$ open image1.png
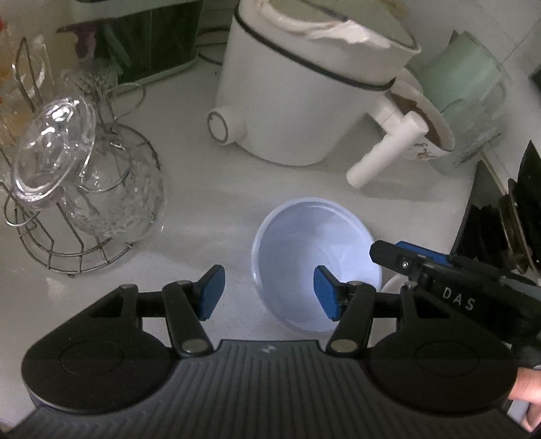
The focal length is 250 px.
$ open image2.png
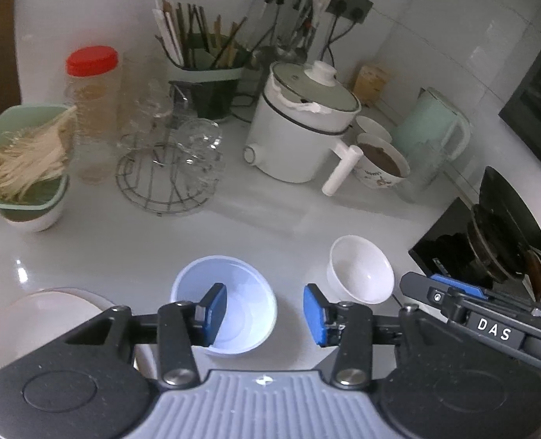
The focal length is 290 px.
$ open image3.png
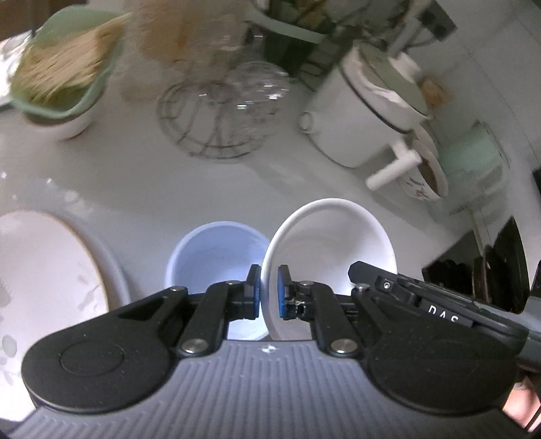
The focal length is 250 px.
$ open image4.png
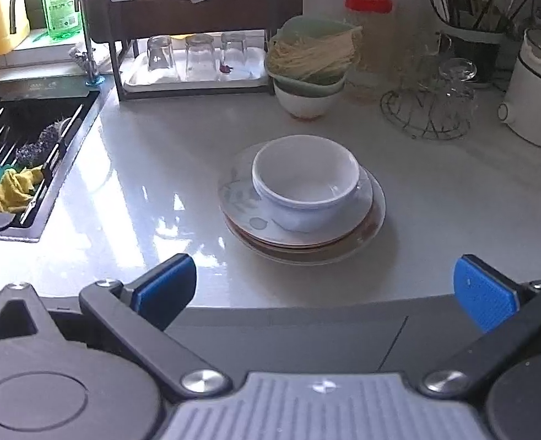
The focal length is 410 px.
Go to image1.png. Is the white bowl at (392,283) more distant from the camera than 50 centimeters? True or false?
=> False
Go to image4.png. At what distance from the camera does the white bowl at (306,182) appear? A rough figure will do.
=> That's 51 centimeters.
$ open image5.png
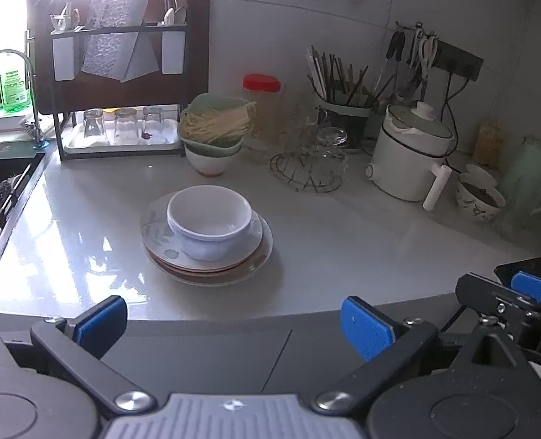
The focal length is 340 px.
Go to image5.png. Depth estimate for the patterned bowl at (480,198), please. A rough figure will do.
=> Approximately 79 centimeters.
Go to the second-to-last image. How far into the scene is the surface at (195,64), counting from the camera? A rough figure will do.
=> Roughly 75 centimeters.
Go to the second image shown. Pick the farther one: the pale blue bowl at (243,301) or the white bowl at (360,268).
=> the white bowl
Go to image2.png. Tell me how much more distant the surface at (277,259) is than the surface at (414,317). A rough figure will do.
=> It's 35 centimeters farther away.
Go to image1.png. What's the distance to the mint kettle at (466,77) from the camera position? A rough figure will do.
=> Roughly 34 centimeters from the viewpoint.
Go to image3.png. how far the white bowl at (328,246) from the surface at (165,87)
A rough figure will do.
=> Around 33 centimeters, point to point.
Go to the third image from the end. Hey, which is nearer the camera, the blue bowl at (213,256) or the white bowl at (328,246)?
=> That would be the white bowl.
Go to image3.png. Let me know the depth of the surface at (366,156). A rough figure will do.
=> Around 42 centimeters.
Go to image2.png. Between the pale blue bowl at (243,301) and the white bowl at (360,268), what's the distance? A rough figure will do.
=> Approximately 22 centimeters.
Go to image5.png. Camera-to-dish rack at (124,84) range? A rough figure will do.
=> I'd estimate 64 centimeters.
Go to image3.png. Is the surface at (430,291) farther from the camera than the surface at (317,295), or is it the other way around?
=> The surface at (430,291) is farther.
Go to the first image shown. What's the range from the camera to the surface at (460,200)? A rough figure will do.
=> 40 centimeters, roughly.
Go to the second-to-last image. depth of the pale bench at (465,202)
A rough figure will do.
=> Looks like 54 centimeters.
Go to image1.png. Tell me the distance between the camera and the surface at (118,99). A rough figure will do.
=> 25 centimeters.
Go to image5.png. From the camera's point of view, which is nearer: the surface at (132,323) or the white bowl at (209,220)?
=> The surface at (132,323) sits closer.
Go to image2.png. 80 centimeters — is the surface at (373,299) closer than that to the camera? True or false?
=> True
